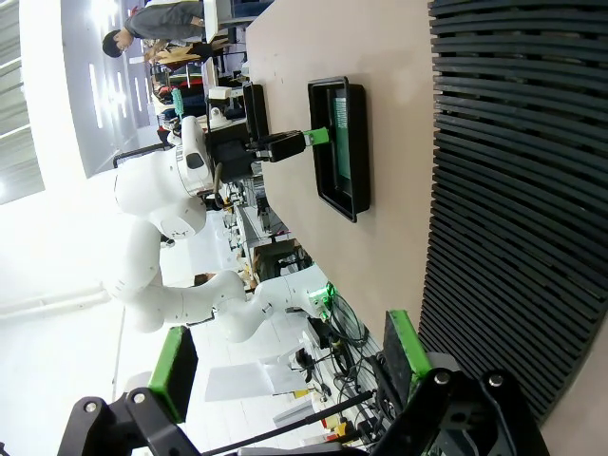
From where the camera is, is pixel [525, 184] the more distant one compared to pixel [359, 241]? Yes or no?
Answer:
no
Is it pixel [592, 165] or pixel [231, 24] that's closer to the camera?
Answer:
pixel [592, 165]
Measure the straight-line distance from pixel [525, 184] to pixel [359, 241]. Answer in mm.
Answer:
343 millimetres
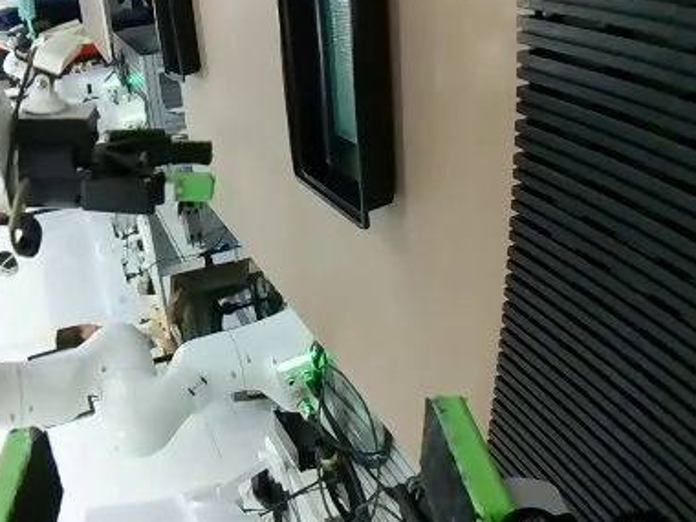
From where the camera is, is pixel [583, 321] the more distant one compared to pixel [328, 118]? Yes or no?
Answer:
no
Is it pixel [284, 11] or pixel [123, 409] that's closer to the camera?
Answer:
pixel [284, 11]
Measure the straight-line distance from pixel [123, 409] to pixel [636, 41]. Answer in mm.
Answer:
973 millimetres
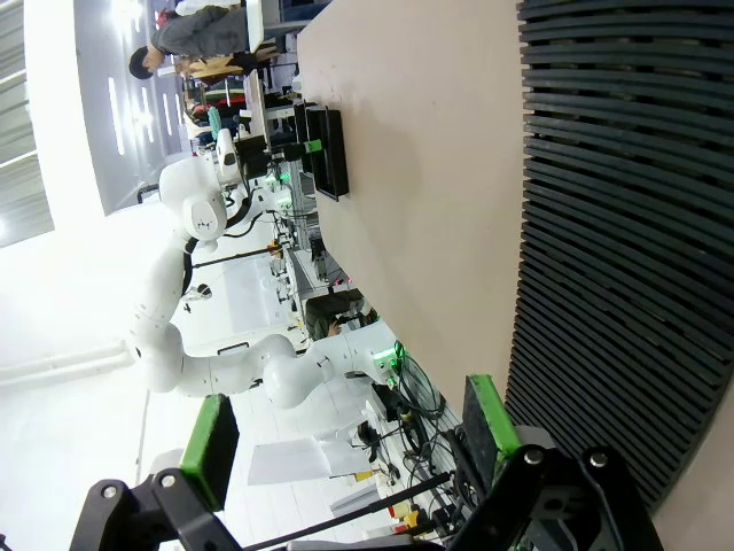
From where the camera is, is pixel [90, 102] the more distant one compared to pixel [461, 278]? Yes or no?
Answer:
yes
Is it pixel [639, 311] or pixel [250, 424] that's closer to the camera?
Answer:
pixel [639, 311]
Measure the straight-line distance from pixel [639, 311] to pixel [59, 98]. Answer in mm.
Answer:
4545 millimetres
